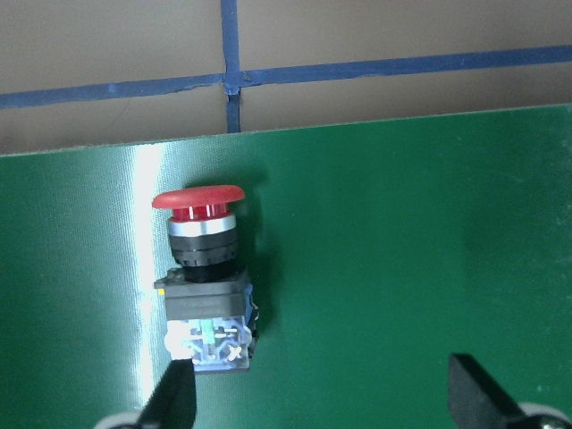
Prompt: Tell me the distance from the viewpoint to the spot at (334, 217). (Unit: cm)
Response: 19.8cm.

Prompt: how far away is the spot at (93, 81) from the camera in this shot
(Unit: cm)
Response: 27.1cm.

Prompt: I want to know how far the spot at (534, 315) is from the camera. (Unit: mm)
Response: 193mm.

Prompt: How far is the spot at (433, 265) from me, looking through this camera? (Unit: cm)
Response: 19.6cm.

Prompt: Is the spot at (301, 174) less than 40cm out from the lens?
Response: Yes.

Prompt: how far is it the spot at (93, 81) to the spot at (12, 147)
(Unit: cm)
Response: 7.1cm.

